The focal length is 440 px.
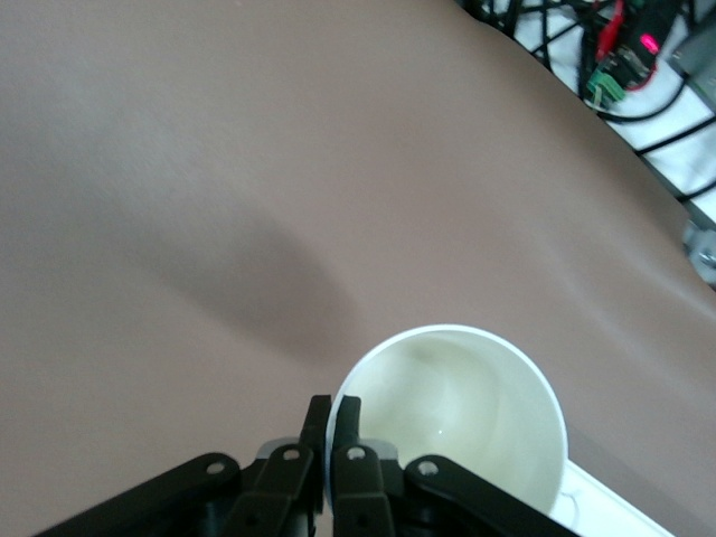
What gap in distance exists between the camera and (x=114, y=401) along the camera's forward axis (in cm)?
28.7

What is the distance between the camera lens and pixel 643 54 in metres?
0.318

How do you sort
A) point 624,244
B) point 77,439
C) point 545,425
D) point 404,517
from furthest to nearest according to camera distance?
1. point 624,244
2. point 77,439
3. point 545,425
4. point 404,517

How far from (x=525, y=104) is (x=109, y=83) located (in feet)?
0.956

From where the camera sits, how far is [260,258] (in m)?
0.298

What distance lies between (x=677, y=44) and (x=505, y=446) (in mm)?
353

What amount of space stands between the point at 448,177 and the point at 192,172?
178 millimetres

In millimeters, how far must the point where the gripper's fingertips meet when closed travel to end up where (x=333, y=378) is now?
141

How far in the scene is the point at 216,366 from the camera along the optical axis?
0.295 meters

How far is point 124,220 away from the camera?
287mm

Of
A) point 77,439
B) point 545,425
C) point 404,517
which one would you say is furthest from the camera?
point 77,439

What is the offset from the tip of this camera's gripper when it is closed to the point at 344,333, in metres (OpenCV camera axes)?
(-0.002, -0.020, 0.141)

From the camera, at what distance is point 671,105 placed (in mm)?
337

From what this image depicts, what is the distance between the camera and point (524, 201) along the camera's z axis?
32.0 cm

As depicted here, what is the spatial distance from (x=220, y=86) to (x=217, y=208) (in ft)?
0.274

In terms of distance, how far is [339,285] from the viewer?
30.5cm

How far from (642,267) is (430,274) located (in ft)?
0.554

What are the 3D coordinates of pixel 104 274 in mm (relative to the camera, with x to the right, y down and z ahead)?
(-171, 1, 286)

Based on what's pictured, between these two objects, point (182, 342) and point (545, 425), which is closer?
point (545, 425)

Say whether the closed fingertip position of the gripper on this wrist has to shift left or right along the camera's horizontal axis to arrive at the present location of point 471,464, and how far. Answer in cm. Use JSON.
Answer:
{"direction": "right", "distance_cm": 5.5}

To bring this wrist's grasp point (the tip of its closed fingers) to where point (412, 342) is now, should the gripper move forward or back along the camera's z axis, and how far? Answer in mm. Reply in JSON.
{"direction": "forward", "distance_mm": 30}

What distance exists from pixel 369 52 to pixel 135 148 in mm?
174

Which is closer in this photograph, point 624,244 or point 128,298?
point 128,298

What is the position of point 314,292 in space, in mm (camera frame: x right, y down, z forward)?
(-32, 13, 303)

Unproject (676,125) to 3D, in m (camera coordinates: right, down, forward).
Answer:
(0.247, -0.116, 0.338)

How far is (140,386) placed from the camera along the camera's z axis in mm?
289

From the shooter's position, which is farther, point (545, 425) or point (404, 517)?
point (545, 425)
